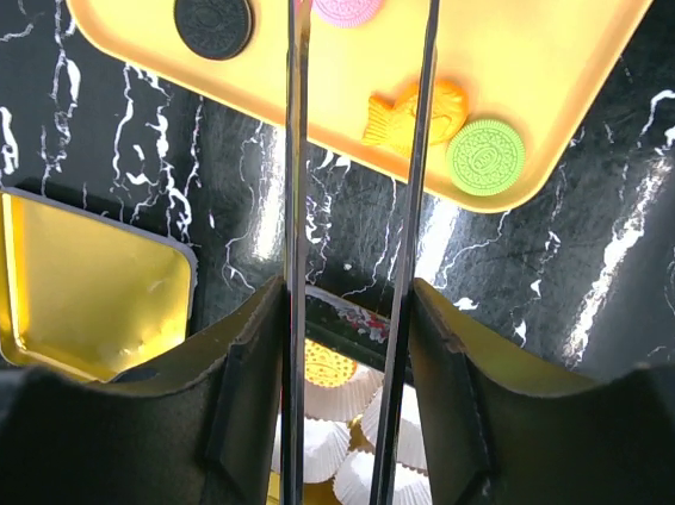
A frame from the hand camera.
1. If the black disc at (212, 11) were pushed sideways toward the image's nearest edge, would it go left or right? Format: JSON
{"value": "left"}
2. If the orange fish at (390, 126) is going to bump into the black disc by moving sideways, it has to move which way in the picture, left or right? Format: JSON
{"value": "left"}
